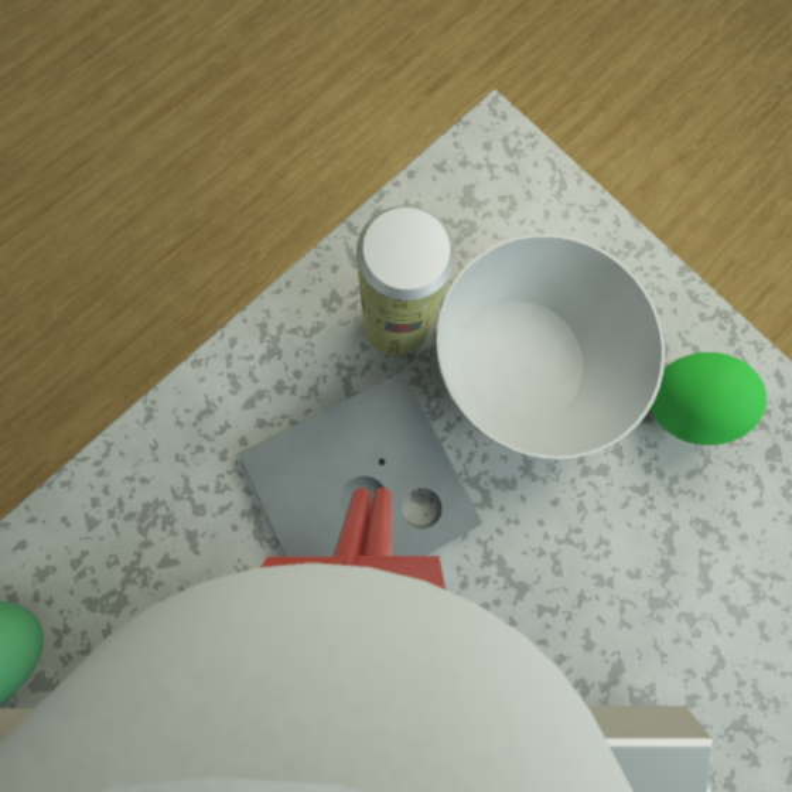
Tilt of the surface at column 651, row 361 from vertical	9 degrees
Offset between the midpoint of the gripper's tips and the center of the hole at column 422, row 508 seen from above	4 centimetres
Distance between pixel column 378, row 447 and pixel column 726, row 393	24 centimetres
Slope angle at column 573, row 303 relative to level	58 degrees
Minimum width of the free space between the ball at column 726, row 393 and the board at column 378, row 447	16 centimetres
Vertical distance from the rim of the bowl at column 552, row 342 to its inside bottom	6 centimetres
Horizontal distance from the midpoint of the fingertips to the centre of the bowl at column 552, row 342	15 centimetres
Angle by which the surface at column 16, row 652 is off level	76 degrees
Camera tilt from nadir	8 degrees
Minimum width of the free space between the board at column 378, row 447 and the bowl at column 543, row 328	3 centimetres
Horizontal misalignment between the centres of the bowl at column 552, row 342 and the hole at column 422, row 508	14 centimetres
